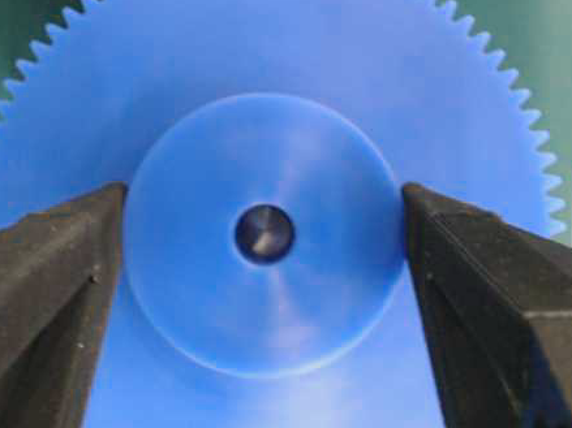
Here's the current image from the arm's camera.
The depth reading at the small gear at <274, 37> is 16 cm.
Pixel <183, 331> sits 16 cm from the camera.
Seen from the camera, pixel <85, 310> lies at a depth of 14 cm.
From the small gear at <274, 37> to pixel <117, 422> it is 8 cm.
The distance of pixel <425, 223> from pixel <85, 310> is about 6 cm.
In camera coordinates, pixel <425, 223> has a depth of 14 cm.
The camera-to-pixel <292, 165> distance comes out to 15 cm.
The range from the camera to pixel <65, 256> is 12 cm.
